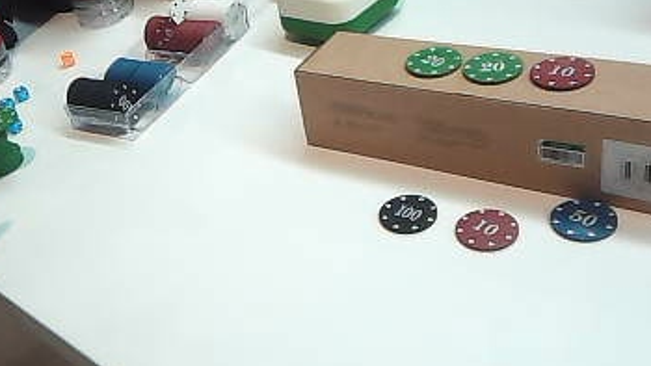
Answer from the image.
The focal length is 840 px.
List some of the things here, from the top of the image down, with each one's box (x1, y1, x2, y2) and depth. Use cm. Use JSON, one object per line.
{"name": "green poker chip", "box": [405, 46, 463, 78], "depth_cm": 59.2}
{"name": "green poker chip", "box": [463, 52, 525, 85], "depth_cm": 56.8}
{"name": "red poker chip", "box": [530, 56, 595, 91], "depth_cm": 54.3}
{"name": "black poker chip", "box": [378, 195, 437, 234], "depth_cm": 56.8}
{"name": "blue poker chip", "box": [551, 199, 618, 243], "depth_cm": 52.3}
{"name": "red poker chip", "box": [456, 208, 519, 251], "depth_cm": 53.7}

